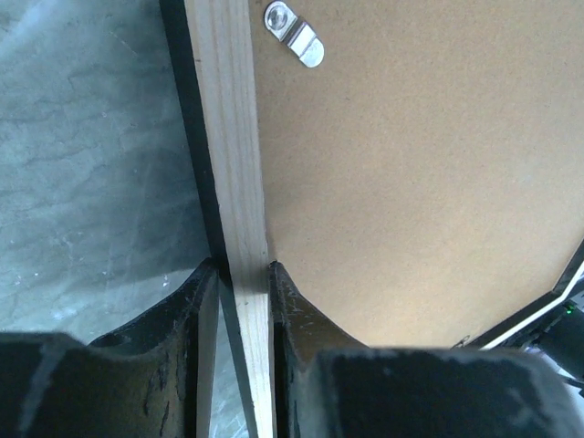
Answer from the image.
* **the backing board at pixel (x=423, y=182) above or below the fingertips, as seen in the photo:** above
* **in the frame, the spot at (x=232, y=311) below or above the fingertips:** below
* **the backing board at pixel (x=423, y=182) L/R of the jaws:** right
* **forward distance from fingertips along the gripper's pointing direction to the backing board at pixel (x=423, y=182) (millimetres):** 54
